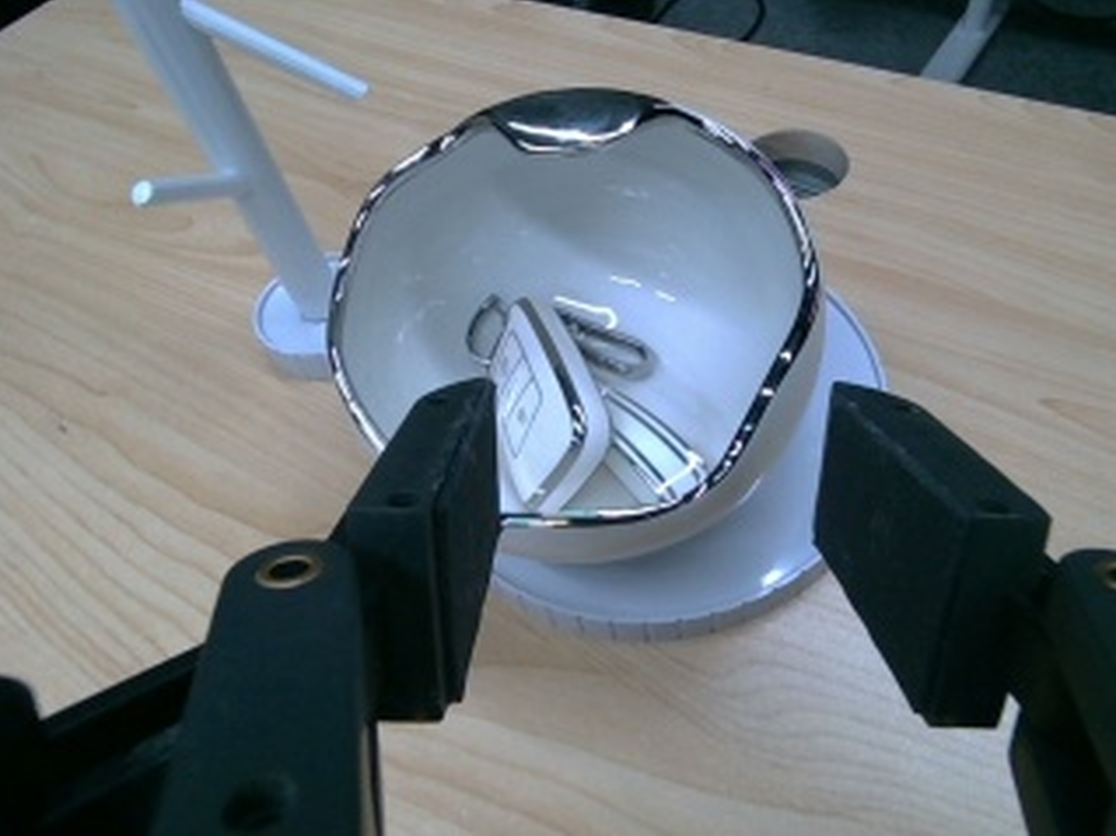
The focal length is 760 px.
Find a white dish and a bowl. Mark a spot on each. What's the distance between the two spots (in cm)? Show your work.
White dish: pixel (687, 589), depth ≈ 23.0 cm
Bowl: pixel (578, 257), depth ≈ 26.6 cm
Difference in the image plane ≈ 11.3 cm
Depth difference = 26.6 - 23.0 = 3.6 cm
Distance = √(difference in the image plane² + depth difference²) = √(11.3² + 3.6²) = 11.9 cm
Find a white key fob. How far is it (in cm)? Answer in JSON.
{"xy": [551, 400], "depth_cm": 22.7}
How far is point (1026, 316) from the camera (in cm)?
29.0
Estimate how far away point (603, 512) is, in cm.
18.4
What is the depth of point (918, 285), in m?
0.30
